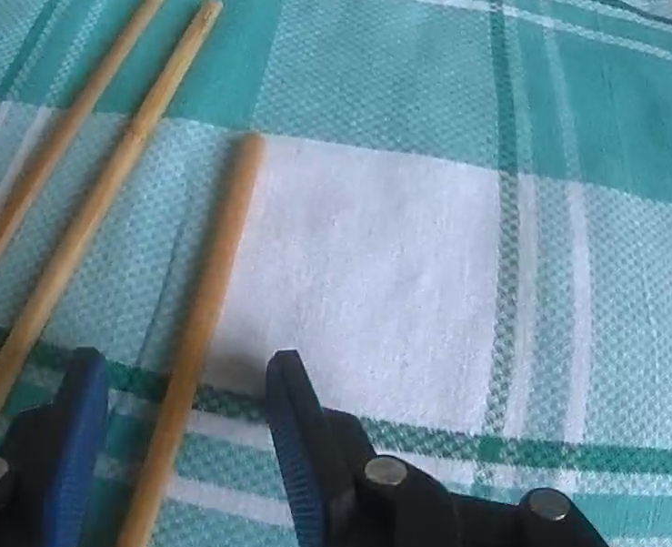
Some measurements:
the point at (581, 269) depth value: 6 inches.
viewer distance to the point at (464, 365): 5 inches.
measured depth of the point at (548, 58): 7 inches.
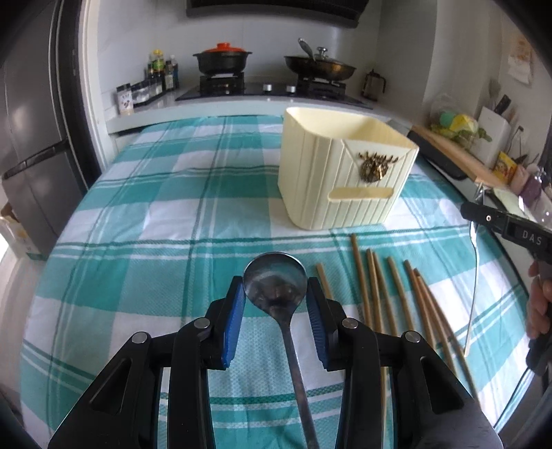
the point at (208, 83) depth value: 27 inches.
viewer distance to the point at (288, 203): 11 inches.
measured depth of the point at (414, 131): 21 inches.
